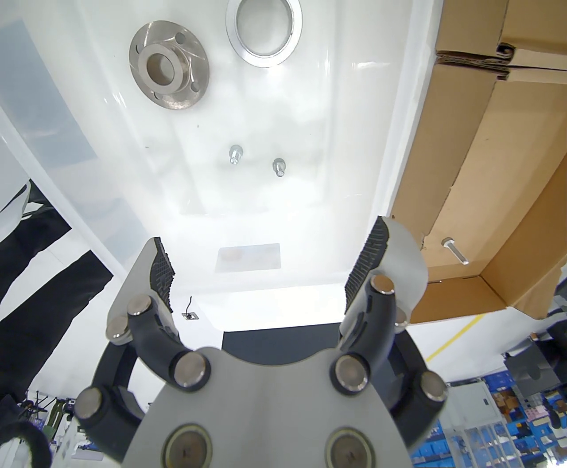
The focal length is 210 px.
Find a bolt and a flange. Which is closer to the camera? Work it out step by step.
Bolt: pixel (453, 250), depth: about 27.2 cm
Flange: pixel (168, 73), depth: about 14.5 cm
Comparison: 14.5 < 27.2
Answer: flange
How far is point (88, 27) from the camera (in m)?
0.135
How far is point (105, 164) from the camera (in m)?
0.202
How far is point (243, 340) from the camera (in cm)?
49.2
